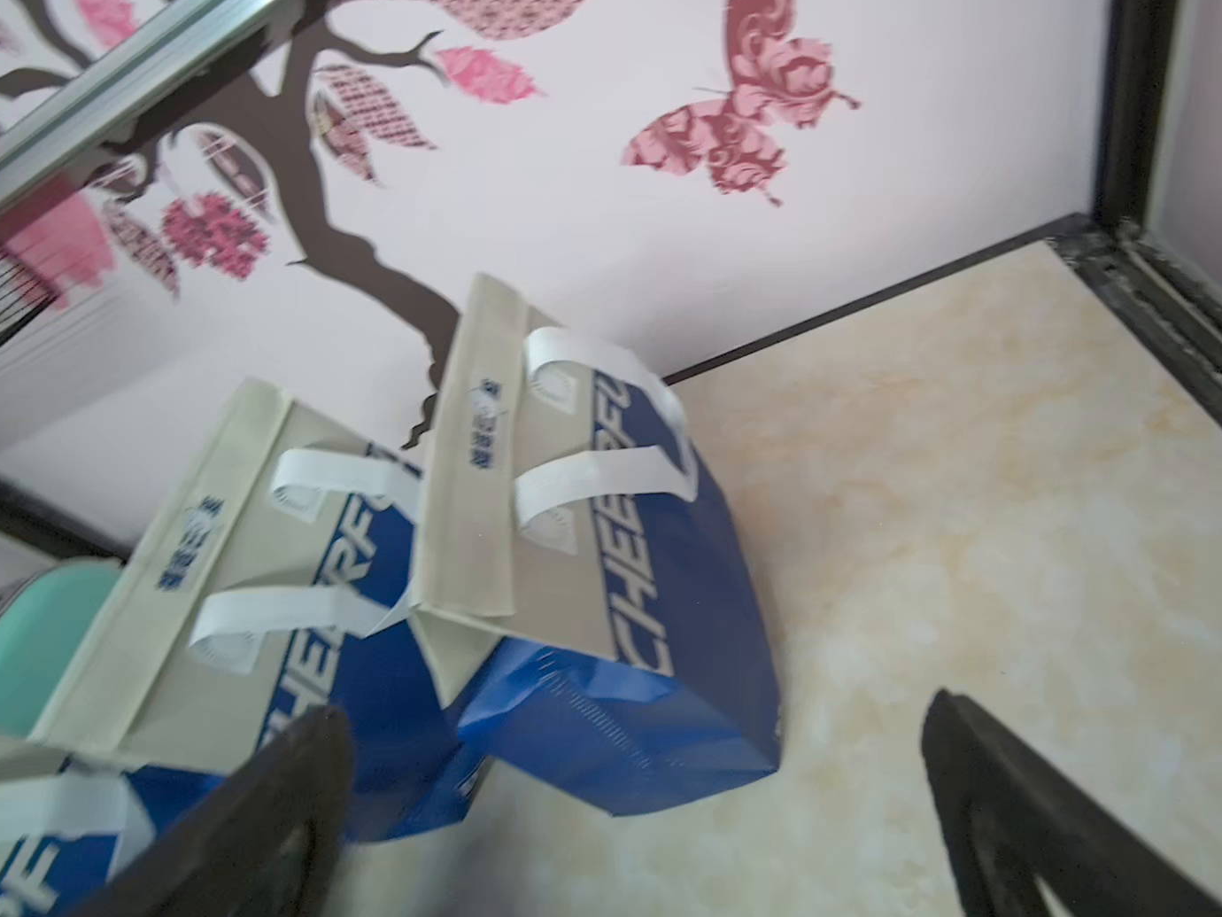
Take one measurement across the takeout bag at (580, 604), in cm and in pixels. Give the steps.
Real span ≈ 31.1 cm
Endpoints: (480, 275), (643, 812)
Span in the image = √((643 - 480)² + (812 - 275)²) = 561 px
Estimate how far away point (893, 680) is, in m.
0.357
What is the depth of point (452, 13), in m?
0.422
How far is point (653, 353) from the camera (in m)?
0.629
